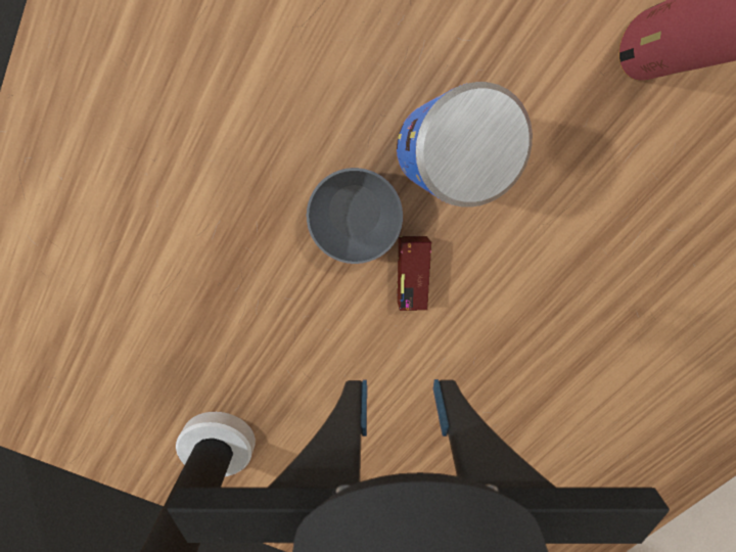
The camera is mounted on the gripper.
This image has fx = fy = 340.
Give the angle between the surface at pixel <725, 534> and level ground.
Roughly 90 degrees
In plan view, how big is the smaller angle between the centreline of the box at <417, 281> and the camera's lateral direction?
Roughly 89 degrees
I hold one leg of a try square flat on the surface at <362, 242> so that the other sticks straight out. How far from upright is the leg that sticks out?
Roughly 47 degrees
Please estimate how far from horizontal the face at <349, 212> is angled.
Roughly 0 degrees
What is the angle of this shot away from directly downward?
Roughly 22 degrees
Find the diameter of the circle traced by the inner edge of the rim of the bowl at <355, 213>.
Roughly 81mm
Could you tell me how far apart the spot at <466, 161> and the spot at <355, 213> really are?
Roughly 137mm
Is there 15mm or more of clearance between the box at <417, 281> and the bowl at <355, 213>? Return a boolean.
False
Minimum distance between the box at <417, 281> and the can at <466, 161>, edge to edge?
Roughly 47mm
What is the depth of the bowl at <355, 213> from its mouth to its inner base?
Roughly 31mm
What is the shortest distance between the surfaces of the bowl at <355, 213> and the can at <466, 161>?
Roughly 16mm
